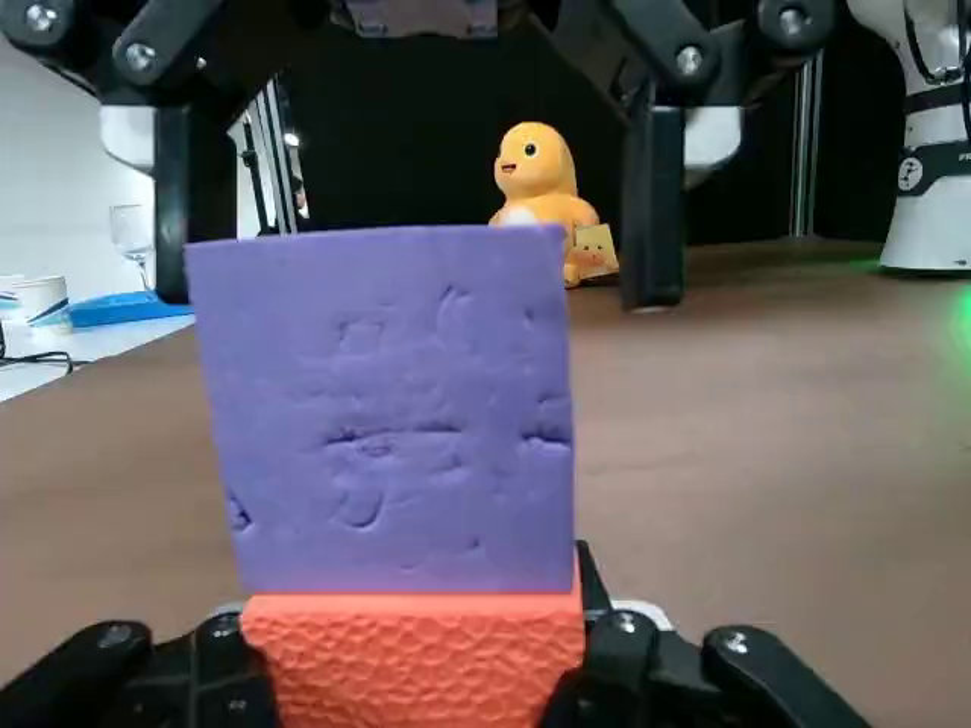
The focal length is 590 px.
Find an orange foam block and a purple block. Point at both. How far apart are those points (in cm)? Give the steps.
Orange foam block: pixel (369, 660), depth: about 10.0 cm
Purple block: pixel (386, 367), depth: about 9.3 cm
Offset in the image plane: about 5.0 cm
Depth offset = 10.0 - 9.3 = 0.7 cm
Distance = sqrt(offset in the image plane^2 + depth offset^2) = sqrt(5.0^2 + 0.7^2) = 5.0 cm
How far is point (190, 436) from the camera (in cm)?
37.7
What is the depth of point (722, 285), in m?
0.76
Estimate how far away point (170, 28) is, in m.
0.12
